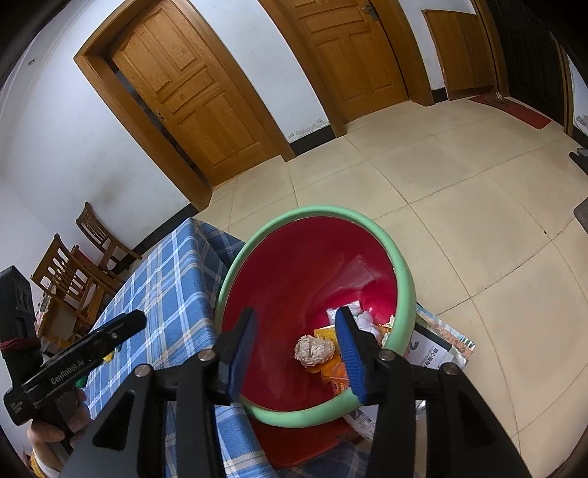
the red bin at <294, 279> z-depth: 14.6 inches
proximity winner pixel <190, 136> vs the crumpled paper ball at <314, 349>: the crumpled paper ball at <314, 349>
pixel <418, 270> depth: 27.8 inches
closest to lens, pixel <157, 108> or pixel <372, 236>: pixel <372, 236>
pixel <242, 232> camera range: 53.9 inches
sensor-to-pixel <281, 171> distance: 63.9 inches
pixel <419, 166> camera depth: 39.6 inches
